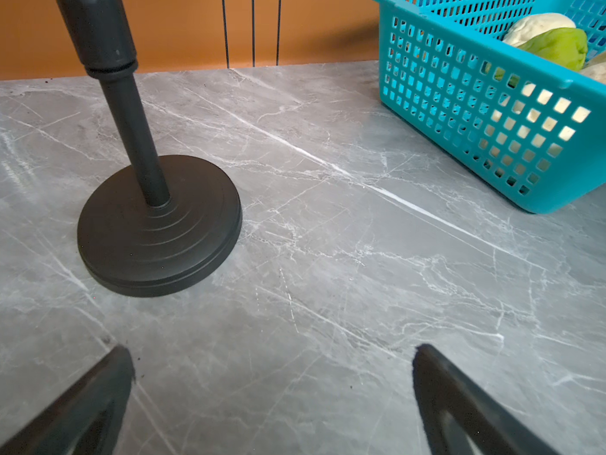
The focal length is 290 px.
- remaining stroke from the fingertips to the black round stand @ (149, 250): 9.0 cm
- finger alignment to the teal basket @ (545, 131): 18.1 cm to the right, 3.7 cm up
- TCP to the teal basket along tool axis: 13.0 cm
- the black round stand @ (149, 250) offset from gripper (L/R): 8.1 cm to the left
